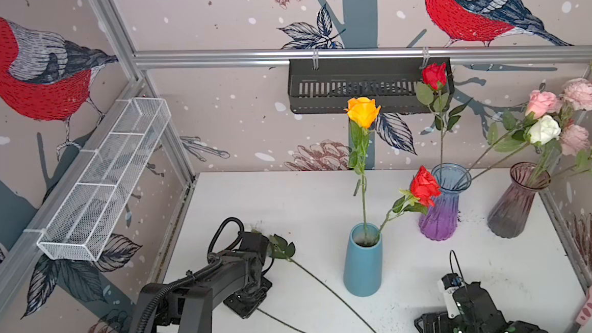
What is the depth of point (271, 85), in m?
1.047
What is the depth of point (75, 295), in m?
0.777
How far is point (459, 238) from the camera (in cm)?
107.8
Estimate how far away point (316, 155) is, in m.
1.251
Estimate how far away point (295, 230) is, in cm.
110.2
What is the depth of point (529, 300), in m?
0.950
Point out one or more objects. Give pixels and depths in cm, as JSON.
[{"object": "pink rose flower", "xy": [540, 104], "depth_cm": 77.5}, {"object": "teal ceramic vase", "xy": [363, 264], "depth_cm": 85.3}, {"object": "dark red rose flower", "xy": [432, 91], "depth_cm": 87.0}, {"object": "orange rose flower", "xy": [361, 111], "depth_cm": 73.3}, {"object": "pink carnation flower stem", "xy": [574, 139], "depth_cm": 86.3}, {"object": "smoky pink glass vase", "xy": [509, 213], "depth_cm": 101.4}]
